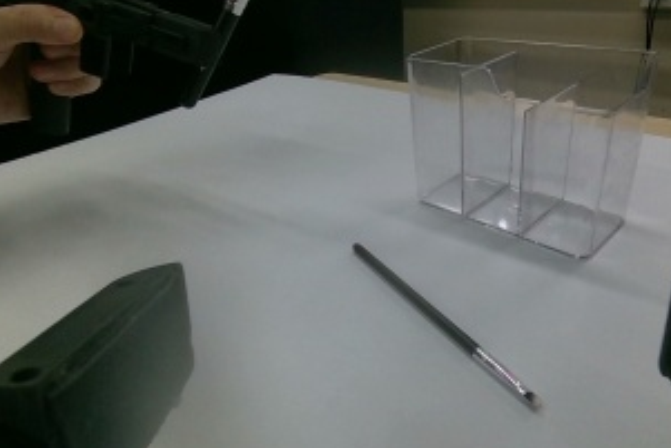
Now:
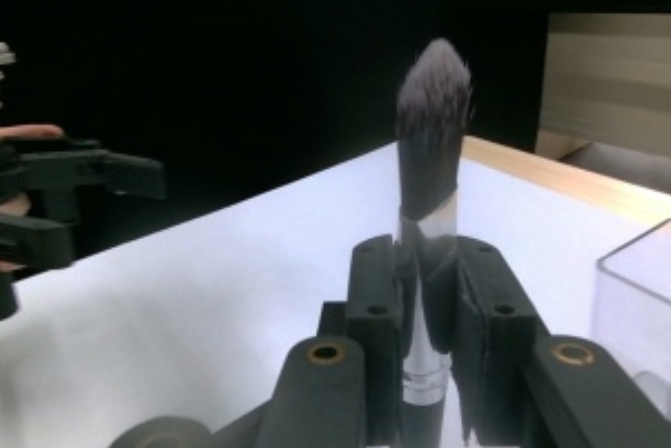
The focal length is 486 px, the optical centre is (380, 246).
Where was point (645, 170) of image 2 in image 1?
hidden
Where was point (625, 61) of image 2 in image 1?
[471, 31]
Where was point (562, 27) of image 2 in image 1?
[416, 3]
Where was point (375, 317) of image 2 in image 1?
on the gripper
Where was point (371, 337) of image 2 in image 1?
on the gripper
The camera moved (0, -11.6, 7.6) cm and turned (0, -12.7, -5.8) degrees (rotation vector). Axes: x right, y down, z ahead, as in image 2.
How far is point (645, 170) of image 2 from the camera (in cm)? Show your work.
In image 1: hidden, so can't triangulate
Depth ≈ 169.0 cm
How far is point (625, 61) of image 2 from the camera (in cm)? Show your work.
In image 1: (471, 31)
Lens distortion: small
Without the rotation = (471, 31) rotated by (0, 12.7, 5.8) degrees = (613, 32)
Shift in y = 32 − 61 = -29 px
Pixels from centre = 32 − 246 = -214 px
Depth = (focal length × move down − pixels from centre × move ahead) / shift = (486 × (-11.6) − (-214) × 7.6) / (-29) = (-5637.6 − (-1626.4)) / (-29) = -4011.2 / (-29) = 138.3 cm
